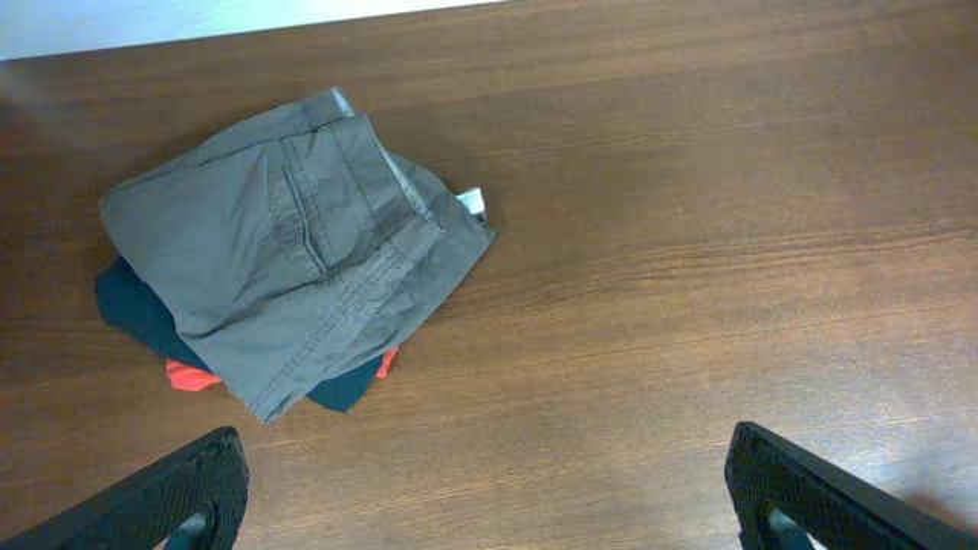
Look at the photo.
The gap between the jaw tips and the grey garment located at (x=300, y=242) is about 39 cm.
